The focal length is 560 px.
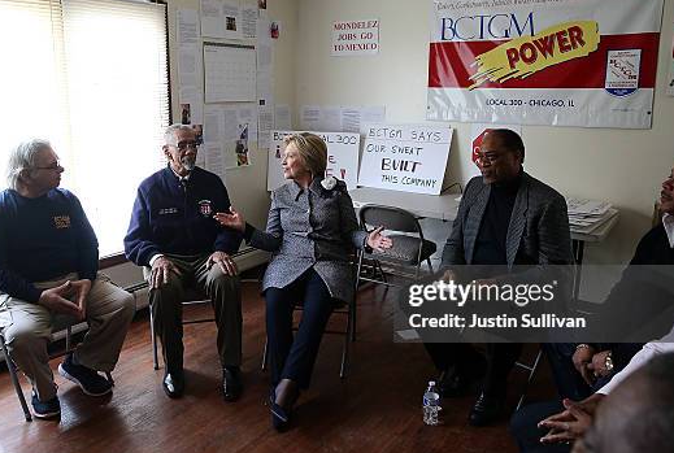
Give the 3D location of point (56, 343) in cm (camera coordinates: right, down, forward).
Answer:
(-162, 67, 317)

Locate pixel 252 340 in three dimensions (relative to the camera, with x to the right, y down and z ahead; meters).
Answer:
(-0.51, 0.69, 3.33)

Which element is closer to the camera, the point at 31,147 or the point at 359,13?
the point at 31,147

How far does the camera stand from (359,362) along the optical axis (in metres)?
3.11

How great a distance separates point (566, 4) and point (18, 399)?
12.4 ft

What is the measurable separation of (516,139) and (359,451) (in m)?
1.53

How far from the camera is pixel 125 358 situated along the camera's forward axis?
10.0 feet

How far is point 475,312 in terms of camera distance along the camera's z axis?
2.65 m

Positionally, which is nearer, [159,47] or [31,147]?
[31,147]

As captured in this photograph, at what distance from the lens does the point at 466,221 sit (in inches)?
109

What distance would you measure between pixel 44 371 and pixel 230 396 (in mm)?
824

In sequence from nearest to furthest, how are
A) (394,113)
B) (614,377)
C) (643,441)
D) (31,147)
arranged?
(643,441), (614,377), (31,147), (394,113)

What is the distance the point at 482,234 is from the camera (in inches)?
106

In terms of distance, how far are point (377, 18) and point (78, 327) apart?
120 inches

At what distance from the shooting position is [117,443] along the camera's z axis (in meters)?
2.30

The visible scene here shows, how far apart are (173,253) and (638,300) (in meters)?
2.14

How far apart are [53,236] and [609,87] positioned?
10.8 ft

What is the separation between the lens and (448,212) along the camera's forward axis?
356cm

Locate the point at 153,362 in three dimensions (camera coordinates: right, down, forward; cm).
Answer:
(-99, 74, 300)

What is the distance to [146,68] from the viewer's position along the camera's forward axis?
350 cm

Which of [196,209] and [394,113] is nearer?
[196,209]

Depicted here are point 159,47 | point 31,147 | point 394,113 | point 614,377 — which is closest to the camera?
point 614,377

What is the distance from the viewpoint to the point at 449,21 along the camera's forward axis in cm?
394
